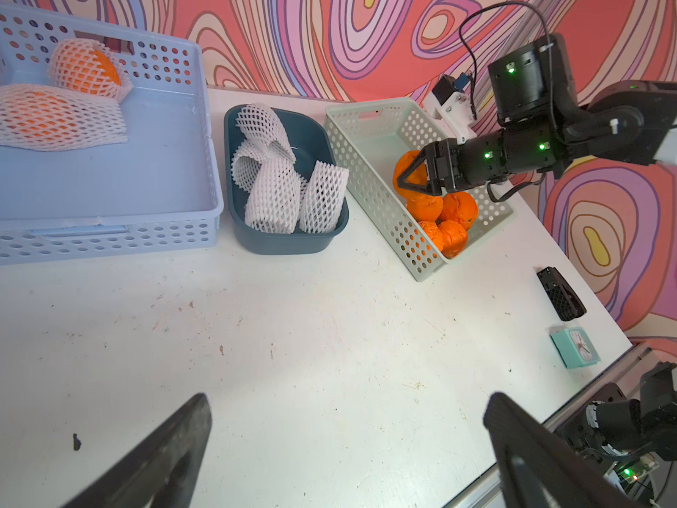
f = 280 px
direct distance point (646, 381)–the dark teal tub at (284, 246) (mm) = 539
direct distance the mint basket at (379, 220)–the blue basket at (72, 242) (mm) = 396
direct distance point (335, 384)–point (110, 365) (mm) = 237
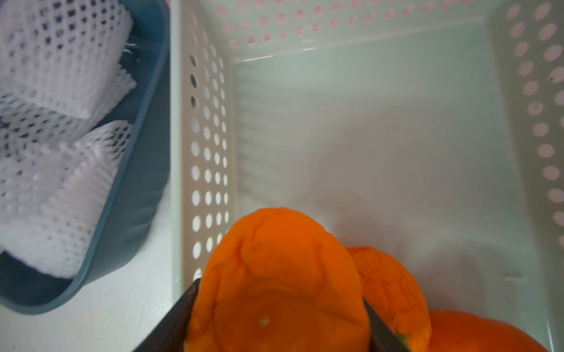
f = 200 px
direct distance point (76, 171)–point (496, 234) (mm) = 305
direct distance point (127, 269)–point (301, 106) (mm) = 230
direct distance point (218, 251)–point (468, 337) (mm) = 138
